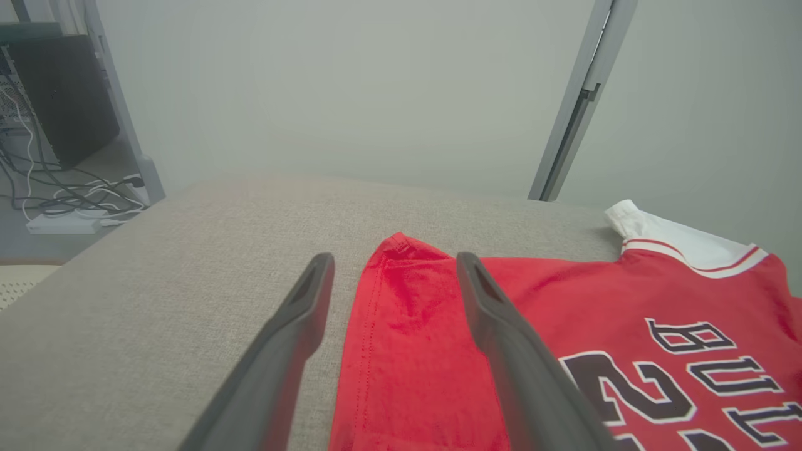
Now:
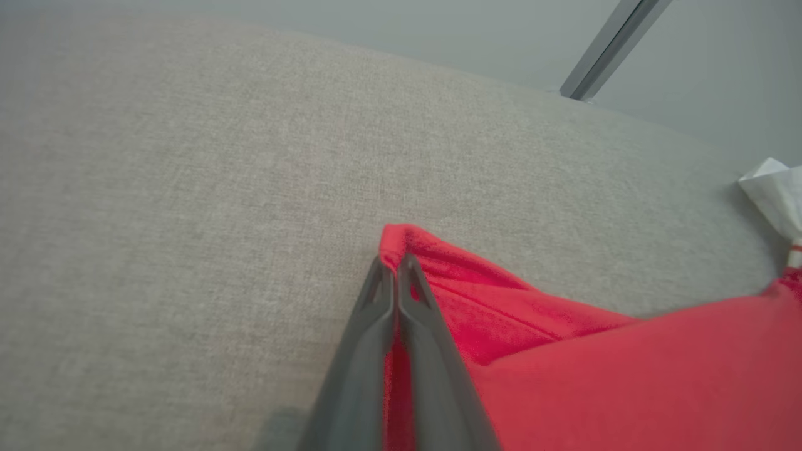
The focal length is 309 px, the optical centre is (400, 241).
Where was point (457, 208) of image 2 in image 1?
[417, 236]
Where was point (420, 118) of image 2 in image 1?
[405, 207]
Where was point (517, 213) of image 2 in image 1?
[447, 237]
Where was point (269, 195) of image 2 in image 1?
[339, 233]
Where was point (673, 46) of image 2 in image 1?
[601, 158]
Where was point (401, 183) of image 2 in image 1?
[393, 228]
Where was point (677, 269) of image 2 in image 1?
[536, 257]
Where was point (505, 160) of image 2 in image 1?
[446, 220]
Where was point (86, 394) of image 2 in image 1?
[281, 279]
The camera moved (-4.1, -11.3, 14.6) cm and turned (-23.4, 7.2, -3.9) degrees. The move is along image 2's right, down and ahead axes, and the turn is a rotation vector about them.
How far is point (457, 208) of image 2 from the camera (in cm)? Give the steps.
Match in image 1: (417, 236)
Lens distortion: small
With the camera's turn undone = (417, 236) rotated by (23.4, -7.2, 3.9) degrees = (382, 101)
Shift in y = 101 - 208 = -107 px
Pixels from centre = 101 - 241 = -140 px
Depth = (focal length * move down - pixels from centre * move ahead) / shift = (309 * (-11.3) - (-140) * 14.6) / (-107) = (-3491.7 - (-2044)) / (-107) = -1447.7 / (-107) = 13.5 cm
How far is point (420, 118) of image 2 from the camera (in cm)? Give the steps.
Match in image 1: (405, 207)
Lens distortion: small
With the camera's turn undone = (405, 207) rotated by (23.4, -7.2, 3.9) degrees = (371, 63)
Shift in y = 63 - 118 = -55 px
Pixels from centre = 63 - 241 = -178 px
Depth = (focal length * move down - pixels from centre * move ahead) / shift = (309 * (-11.3) - (-178) * 14.6) / (-55) = (-3491.7 - (-2598.8)) / (-55) = -892.9 / (-55) = 16.2 cm
